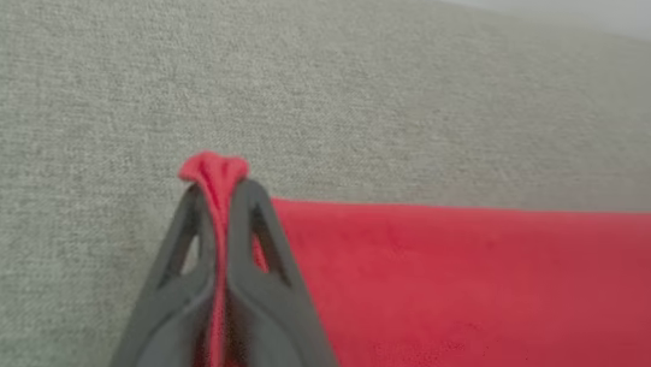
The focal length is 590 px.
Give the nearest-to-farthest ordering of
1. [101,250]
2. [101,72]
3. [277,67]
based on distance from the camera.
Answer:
[101,250] → [101,72] → [277,67]

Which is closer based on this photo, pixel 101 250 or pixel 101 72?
pixel 101 250

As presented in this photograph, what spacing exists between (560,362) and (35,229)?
128 mm

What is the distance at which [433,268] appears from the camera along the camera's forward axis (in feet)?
0.504

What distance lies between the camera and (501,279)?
6.36 inches

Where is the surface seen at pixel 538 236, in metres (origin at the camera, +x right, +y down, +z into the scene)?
(0.060, 0.015, 0.181)

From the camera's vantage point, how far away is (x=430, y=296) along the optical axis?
148 mm

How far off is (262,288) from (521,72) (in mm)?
237

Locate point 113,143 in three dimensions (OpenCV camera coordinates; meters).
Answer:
(-0.055, -0.011, 0.146)

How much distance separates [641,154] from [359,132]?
14.1 centimetres

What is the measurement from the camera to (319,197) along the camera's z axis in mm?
165

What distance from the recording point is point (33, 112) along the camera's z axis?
142 mm

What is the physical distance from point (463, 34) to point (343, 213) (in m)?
0.176

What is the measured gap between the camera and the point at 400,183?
18.4 centimetres

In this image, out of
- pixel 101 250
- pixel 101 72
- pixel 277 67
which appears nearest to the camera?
pixel 101 250

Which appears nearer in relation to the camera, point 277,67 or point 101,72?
point 101,72

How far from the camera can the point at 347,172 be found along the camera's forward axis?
0.581ft

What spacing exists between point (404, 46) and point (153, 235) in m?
0.164

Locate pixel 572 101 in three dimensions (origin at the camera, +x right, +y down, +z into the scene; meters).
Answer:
(0.108, -0.037, 0.282)

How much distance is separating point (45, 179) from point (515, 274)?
12.4 cm

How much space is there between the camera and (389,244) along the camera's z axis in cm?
15.2

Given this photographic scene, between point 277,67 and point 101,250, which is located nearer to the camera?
point 101,250

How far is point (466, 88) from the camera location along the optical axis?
0.819ft
